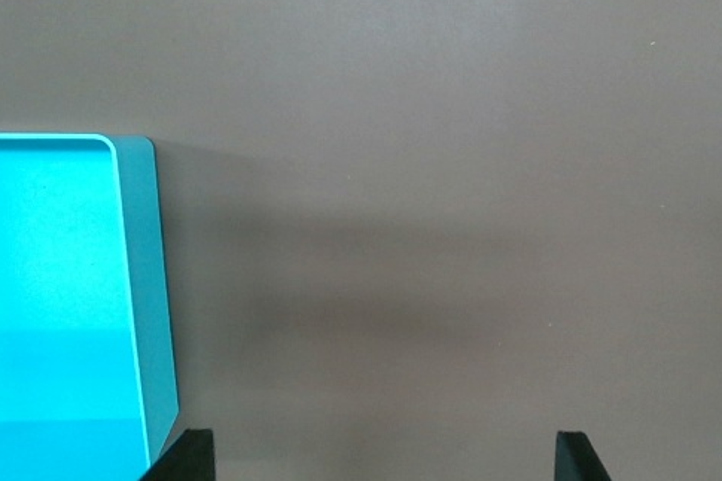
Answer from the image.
sideways offset the blue bin at (145, 294) vs gripper
(A) left 24.3 cm
(B) right 24.3 cm
Answer: (A)
Robot, how far forward along the gripper's pointing direction is the blue bin at (145, 294) from your fingertips?
(A) 35.3 cm
(B) 59.3 cm
Answer: (A)
